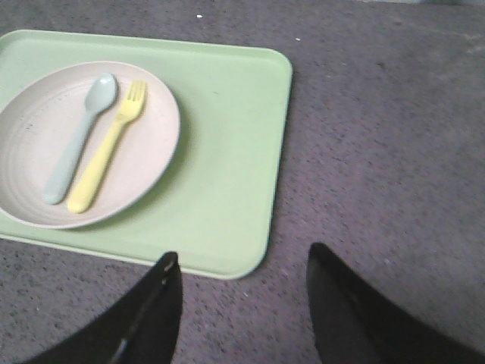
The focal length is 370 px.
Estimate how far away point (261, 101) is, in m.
0.41
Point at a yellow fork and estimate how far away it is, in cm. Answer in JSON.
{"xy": [81, 197], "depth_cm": 35.6}
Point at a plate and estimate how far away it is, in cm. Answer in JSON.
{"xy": [39, 120], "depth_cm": 41.7}
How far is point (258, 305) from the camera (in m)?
0.30
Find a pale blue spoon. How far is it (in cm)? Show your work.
Position in the image: (101, 95)
Endpoints: (47, 203), (112, 75)
Span in the image = √((112 − 47)² + (203 − 75)²) = 144 px
True span ≈ 16.2 cm
Depth = focal length × true span ÷ span in the image = 370 × 16.2 ÷ 144 = 41.6 cm
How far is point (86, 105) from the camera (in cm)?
42.1
